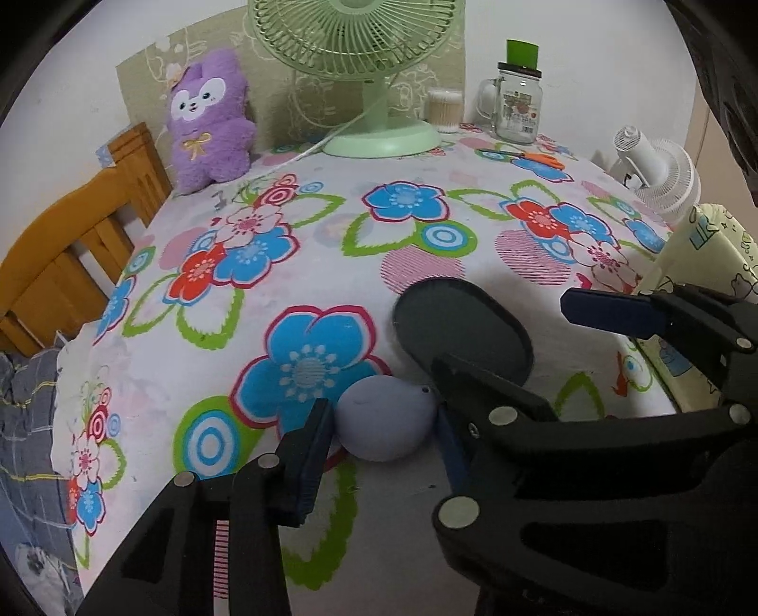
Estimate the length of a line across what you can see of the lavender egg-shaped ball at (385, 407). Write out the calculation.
Real size ≈ 3.7 cm
Edge pixels: (371, 462), (394, 376)
Apparent size = √((394 − 371)² + (462 − 376)²) = 89 px
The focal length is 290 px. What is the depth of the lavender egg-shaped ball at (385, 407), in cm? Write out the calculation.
Distance = focal length × real size / apparent size = 290 × 3.7 / 89 = 12.1 cm
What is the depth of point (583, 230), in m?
0.214
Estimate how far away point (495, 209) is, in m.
0.229
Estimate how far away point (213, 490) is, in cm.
6.5
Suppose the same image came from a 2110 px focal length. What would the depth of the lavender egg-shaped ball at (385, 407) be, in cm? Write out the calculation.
Distance = focal length × real size / apparent size = 2110 × 3.7 / 89 = 87.7 cm
